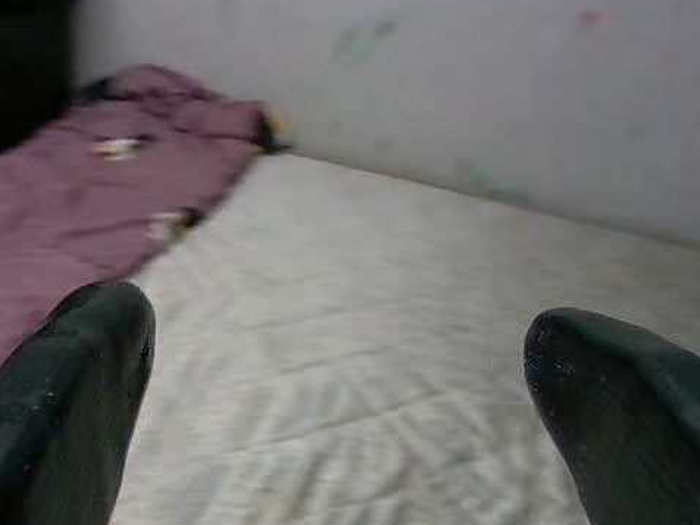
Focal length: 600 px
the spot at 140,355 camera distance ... 9.3 cm
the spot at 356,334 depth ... 81.8 cm
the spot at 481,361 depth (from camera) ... 81.9 cm
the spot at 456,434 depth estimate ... 68.0 cm
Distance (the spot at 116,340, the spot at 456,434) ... 64.6 cm
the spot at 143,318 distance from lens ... 9.5 cm
